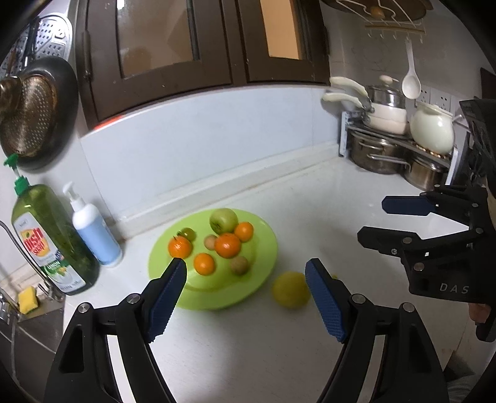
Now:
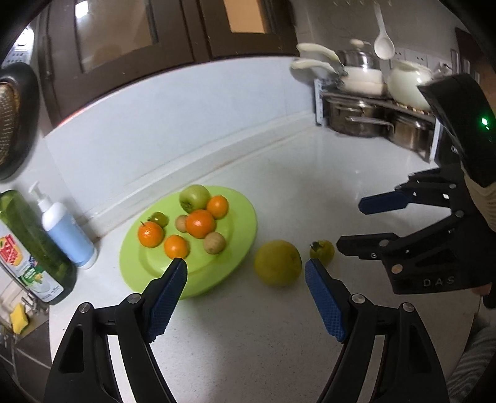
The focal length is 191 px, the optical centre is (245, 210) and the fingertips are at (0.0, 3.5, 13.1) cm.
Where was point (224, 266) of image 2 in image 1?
[245, 285]
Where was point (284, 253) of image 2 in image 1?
[300, 283]
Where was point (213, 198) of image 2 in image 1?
[241, 223]
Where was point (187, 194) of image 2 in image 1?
[217, 217]
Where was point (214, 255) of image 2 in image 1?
[237, 276]
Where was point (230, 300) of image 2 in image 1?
[248, 315]
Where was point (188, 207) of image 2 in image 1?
[217, 228]
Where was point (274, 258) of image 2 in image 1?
[291, 286]
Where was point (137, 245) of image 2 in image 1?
[165, 255]
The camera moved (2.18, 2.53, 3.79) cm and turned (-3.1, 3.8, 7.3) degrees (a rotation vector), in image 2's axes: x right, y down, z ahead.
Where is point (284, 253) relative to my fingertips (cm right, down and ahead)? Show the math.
In image 1: (300, 283)
Lens distortion: too large to triangulate
Depth ~ 17.9 cm
Right of the camera = (x - centre x) * depth / focal length = (284 - 245) * 17.9 / 191 = 3.7 cm
Down from the camera = (y - centre y) * depth / focal length = (253 - 210) * 17.9 / 191 = 4.0 cm
From the fingertips = (right, down, depth) - fingertips = (3.7, 4.0, 17.9) - (0.0, 3.5, 13.1) = (3.7, 0.5, 4.8) cm
If I closed now, would that point be between the fingertips? no
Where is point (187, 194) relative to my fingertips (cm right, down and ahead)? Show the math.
In image 1: (217, 217)
Lens distortion: too large to triangulate
Depth ~ 28.6 cm
Right of the camera ~ -9.1 cm
Down from the camera ~ -2.5 cm
From the fingertips = (right, down, depth) - fingertips = (-9.1, -2.5, 28.6) - (0.0, 3.5, 13.1) = (-9.1, -6.0, 15.5) cm
If I closed now, would that point be between the fingertips? no
